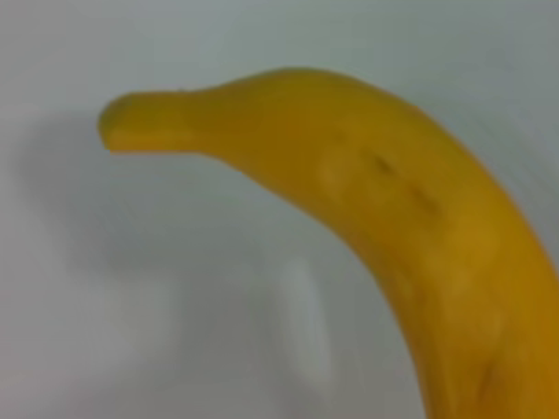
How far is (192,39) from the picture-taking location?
24.6cm

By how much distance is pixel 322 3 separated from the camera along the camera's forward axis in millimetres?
250

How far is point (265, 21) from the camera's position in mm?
248

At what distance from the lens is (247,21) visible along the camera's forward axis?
0.811ft

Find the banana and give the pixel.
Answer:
(438, 256)

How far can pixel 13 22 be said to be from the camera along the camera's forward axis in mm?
241

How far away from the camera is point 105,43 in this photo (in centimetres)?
24.3

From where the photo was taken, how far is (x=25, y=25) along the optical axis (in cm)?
24.1

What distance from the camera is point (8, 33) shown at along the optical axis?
0.788ft
